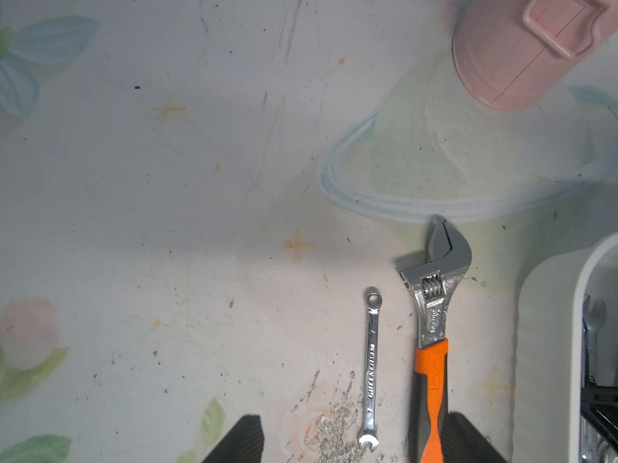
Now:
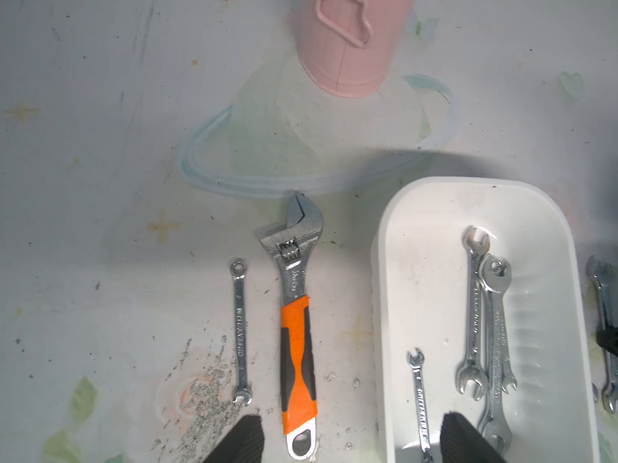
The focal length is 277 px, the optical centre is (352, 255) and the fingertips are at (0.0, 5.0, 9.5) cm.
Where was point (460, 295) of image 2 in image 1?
[613, 356]
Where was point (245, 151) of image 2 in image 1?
[388, 167]
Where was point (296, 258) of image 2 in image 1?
[438, 295]
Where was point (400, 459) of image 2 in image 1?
out of view
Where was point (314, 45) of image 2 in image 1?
[490, 50]
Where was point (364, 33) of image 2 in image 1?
[583, 42]
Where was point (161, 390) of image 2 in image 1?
[287, 421]
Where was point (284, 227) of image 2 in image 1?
[427, 259]
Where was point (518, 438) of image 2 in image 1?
out of view
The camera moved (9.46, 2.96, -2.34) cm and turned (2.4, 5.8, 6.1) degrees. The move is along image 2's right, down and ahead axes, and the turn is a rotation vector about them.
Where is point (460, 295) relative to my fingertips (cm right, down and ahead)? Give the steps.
In image 1: (613, 356)
Lens distortion: small
With the camera's turn undone = (613, 356) rotated by (-2.4, -5.8, -6.1) degrees = (576, 335)
Shift in x = 576 − 460 = 116 px
Pixels from centre = 576 − 352 = 224 px
Depth = (focal length × move right − pixels from centre × move ahead) ÷ shift = (277 × 9.46 − 224 × (-2.34)) ÷ 116 = (2620.42 − (-524.16)) ÷ 116 = 3144.58 ÷ 116 = 27.1 cm
Right of the camera ≈ 10.6 cm
Down from the camera ≈ 3.6 cm
Offset = (right, down, depth) − fingertips = (10.6, 3.6, 27.1) − (0.0, 5.0, 9.5) = (10.6, -1.4, 17.6) cm
If I closed now, would that point be between the fingertips? no
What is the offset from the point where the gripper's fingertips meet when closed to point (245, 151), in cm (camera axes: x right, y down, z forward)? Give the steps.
In image 1: (388, 167)
Lens distortion: small
With the camera's turn undone = (388, 167) rotated by (-2.4, -5.8, -6.1) degrees = (351, 178)
Shift in x = 351 − 245 = 106 px
Pixels from centre = 351 − 352 = -1 px
Depth = (focal length × move right − pixels from centre × move ahead) ÷ shift = (277 × 9.46 − (-1) × (-2.34)) ÷ 106 = (2620.42 − 2.34) ÷ 106 = 2618.08 ÷ 106 = 24.7 cm
Right of the camera ≈ -9.5 cm
Down from the camera ≈ -8.7 cm
Offset = (right, down, depth) − fingertips = (-9.5, -8.7, 24.7) − (0.0, 5.0, 9.5) = (-9.5, -13.7, 15.2) cm
If I closed now, would that point be between the fingertips? no
